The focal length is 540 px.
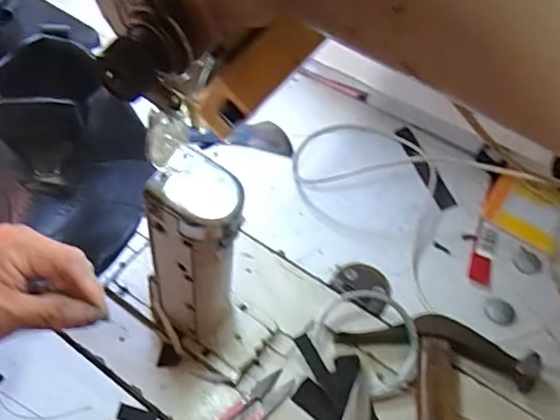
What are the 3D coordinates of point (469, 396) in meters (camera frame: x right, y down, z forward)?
(0.149, 0.149, 0.444)

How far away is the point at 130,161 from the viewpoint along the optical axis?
0.521 meters

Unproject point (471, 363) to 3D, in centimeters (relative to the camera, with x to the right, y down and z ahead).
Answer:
(15.3, 12.5, 45.4)

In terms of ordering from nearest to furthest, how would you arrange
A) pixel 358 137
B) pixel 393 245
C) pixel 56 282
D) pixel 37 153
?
pixel 56 282 → pixel 37 153 → pixel 393 245 → pixel 358 137

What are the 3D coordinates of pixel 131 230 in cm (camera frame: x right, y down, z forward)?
(-14.0, 2.0, 49.7)

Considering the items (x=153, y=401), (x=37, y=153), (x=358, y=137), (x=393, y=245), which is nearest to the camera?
(x=153, y=401)

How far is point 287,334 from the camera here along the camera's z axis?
18.00 inches

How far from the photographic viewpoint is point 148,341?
0.434 meters

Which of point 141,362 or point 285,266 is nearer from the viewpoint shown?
point 141,362

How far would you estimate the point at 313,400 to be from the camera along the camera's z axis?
42.7 cm

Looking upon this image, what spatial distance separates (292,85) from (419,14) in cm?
52.1

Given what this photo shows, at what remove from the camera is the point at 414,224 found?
544 millimetres

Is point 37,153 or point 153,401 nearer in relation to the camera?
point 153,401

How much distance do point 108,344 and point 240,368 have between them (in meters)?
0.111

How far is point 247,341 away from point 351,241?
14.9cm

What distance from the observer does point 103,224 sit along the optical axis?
1.586ft

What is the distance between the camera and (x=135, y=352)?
0.428 m

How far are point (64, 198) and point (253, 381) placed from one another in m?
0.235

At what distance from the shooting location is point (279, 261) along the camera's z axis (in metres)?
0.497

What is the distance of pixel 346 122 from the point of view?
615 mm

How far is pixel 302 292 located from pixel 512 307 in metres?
0.188

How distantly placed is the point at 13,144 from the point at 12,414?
0.763ft

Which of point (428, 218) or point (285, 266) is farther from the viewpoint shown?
point (428, 218)
